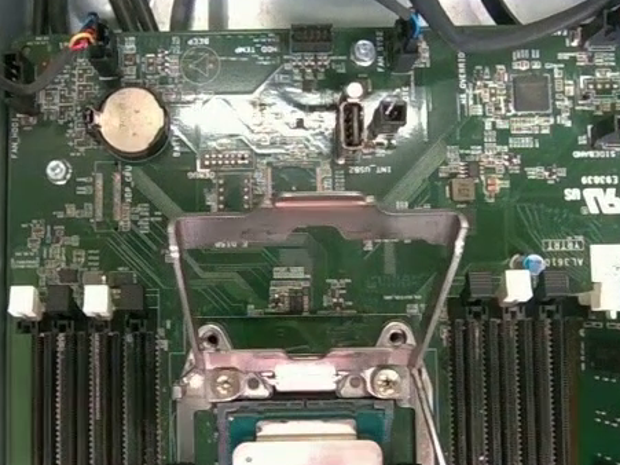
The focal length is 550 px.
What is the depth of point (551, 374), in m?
0.159
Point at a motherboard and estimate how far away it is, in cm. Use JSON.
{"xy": [561, 145], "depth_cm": 16.6}
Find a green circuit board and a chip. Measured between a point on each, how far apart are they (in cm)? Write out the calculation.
Green circuit board: pixel (503, 142), depth ≈ 16.7 cm
Chip: pixel (531, 87), depth ≈ 16.7 cm
Gap across the image ≈ 1.9 cm
Depth gap = 16.7 - 16.7 = 0.0 cm
Distance = sqrt(gap across the image^2 + depth gap^2) = sqrt(1.9^2 + 0.0^2) = 1.9 cm
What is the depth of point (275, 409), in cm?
15.8
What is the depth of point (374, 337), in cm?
16.3
